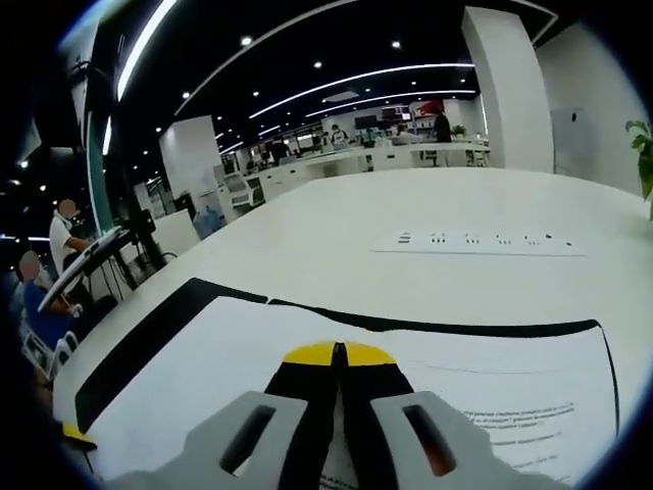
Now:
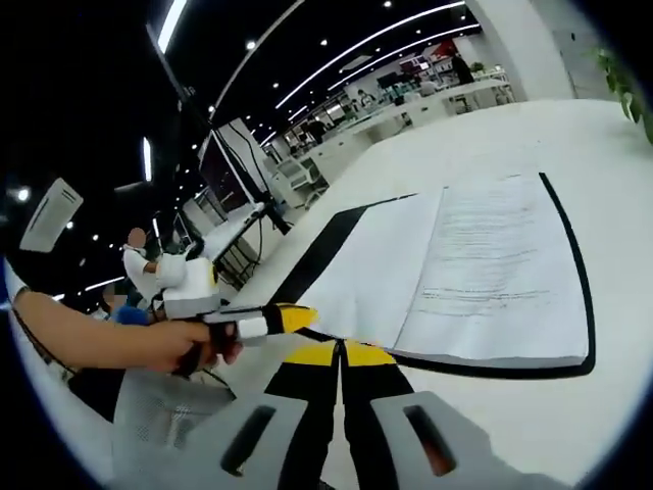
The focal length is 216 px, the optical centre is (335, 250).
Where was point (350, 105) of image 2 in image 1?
[321, 137]
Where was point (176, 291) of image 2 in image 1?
out of view
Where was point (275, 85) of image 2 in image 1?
[256, 93]
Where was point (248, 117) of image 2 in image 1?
[219, 118]
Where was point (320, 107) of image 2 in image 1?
[292, 132]
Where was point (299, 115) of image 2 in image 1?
[269, 133]
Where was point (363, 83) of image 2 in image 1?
[342, 119]
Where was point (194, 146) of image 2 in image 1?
[158, 129]
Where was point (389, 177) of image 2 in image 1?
[292, 235]
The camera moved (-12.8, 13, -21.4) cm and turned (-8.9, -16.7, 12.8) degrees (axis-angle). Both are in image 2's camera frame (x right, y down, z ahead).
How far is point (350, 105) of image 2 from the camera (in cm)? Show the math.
Same point in image 1: (321, 137)
Lens distortion: too large to triangulate
Depth ~ 494.9 cm
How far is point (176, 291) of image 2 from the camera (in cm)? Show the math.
Same point in image 1: out of view, so can't triangulate
Depth ~ 18.6 cm
